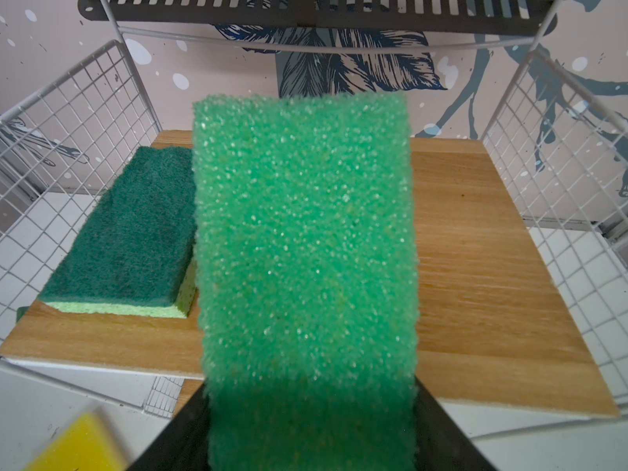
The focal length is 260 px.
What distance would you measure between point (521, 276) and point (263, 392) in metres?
0.154

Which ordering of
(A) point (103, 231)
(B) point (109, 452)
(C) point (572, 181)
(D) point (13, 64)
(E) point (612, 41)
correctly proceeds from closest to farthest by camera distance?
(A) point (103, 231), (B) point (109, 452), (E) point (612, 41), (D) point (13, 64), (C) point (572, 181)

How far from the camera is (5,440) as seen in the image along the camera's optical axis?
1.017 feet

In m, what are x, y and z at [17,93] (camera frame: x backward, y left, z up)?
(-0.435, 0.496, 0.222)

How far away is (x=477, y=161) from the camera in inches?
8.37

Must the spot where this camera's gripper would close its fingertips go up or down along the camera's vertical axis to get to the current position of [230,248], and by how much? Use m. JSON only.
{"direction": "up", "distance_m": 0.046}

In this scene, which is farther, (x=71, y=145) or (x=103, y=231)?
(x=71, y=145)

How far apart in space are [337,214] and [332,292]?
21 mm

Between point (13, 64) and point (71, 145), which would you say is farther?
point (71, 145)

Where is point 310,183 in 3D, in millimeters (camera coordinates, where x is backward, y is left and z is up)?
(-78, 1, 14)

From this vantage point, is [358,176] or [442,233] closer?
[358,176]

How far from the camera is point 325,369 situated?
7.7cm

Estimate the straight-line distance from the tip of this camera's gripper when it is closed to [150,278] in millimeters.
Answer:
94

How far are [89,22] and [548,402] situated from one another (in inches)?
23.15

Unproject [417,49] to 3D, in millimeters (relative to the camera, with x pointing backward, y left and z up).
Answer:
(-351, -138, 233)

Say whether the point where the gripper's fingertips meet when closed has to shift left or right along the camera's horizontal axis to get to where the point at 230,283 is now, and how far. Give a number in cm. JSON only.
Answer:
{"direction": "left", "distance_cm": 2.2}

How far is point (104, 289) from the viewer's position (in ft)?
0.427

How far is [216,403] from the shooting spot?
0.077m

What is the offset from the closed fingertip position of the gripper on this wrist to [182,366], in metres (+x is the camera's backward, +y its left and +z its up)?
(-0.034, 0.062, -0.010)

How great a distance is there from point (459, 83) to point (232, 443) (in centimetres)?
46.7

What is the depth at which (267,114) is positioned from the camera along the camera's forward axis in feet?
0.255

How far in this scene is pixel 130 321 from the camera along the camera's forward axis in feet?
0.464

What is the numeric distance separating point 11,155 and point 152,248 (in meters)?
0.650

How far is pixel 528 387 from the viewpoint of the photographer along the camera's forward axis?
121 mm

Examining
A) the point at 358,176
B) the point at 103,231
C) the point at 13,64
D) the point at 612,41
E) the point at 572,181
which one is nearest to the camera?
the point at 358,176

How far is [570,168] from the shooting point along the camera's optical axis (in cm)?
46.0

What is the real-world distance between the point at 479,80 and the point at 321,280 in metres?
0.439
